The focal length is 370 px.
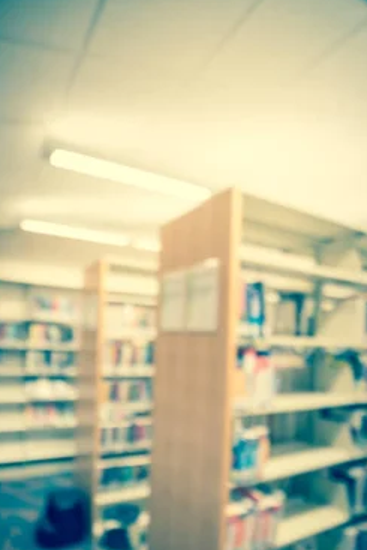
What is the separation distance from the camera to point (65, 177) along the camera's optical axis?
3.20 metres

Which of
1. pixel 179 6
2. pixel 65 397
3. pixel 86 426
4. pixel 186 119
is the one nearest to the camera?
pixel 179 6

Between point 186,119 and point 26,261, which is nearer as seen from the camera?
point 186,119

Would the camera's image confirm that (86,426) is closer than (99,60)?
No

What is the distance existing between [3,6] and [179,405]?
1.86 meters

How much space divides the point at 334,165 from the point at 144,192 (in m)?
1.63

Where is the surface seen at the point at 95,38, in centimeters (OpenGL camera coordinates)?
(-40, 100, -177)

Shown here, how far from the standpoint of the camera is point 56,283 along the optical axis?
4.85 meters

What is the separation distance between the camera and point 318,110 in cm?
245

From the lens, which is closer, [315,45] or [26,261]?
[315,45]

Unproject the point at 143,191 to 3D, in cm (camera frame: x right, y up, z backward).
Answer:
(-41, 75, -368)

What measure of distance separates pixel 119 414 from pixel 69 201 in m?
2.19

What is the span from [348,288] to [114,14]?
200cm

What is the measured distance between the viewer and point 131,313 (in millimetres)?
3720

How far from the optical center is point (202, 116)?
2457 mm

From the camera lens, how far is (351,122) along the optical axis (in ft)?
8.56

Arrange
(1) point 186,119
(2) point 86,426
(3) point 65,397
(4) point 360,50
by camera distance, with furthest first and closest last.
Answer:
(3) point 65,397
(2) point 86,426
(1) point 186,119
(4) point 360,50

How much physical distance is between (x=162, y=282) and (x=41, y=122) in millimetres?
1241

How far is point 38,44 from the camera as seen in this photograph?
1778 mm

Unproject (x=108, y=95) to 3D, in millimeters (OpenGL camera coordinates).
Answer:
(-427, 952, -2190)

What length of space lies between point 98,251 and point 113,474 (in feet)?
10.8

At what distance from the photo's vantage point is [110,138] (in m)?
2.68

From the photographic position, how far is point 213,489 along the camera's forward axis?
1.55 m
